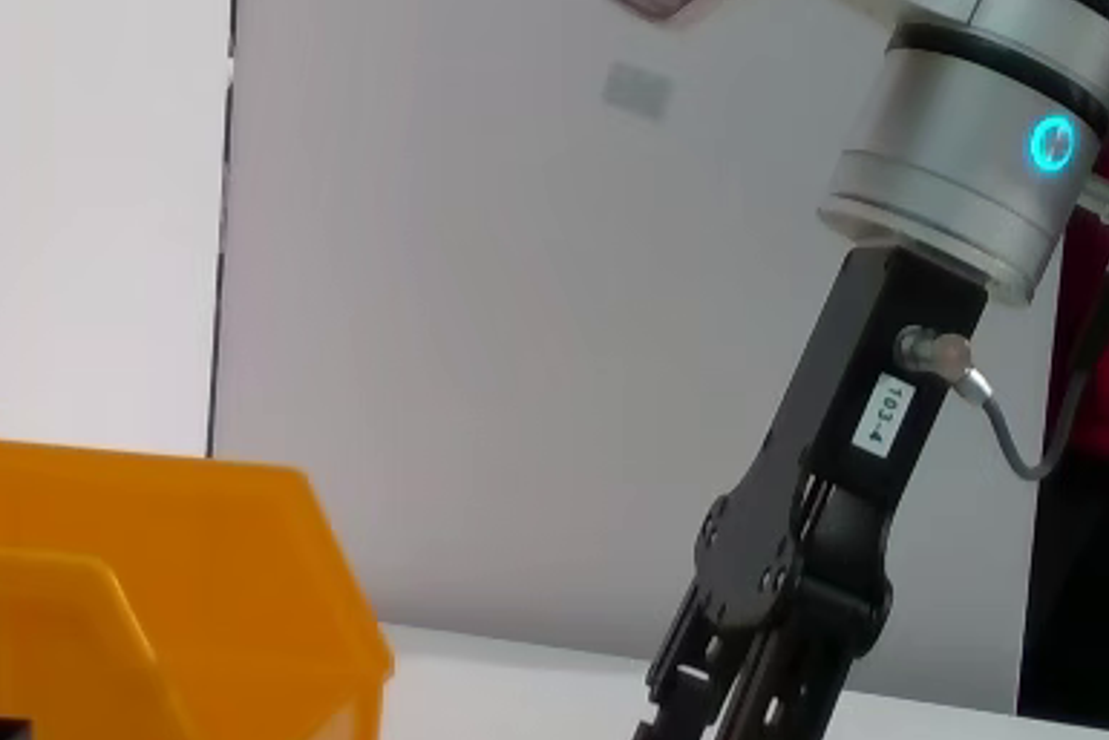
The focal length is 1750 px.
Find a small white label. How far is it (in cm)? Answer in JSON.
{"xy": [885, 416], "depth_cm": 44.9}
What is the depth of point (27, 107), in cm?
70.3
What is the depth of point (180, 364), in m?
0.840
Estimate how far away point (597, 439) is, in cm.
84.6
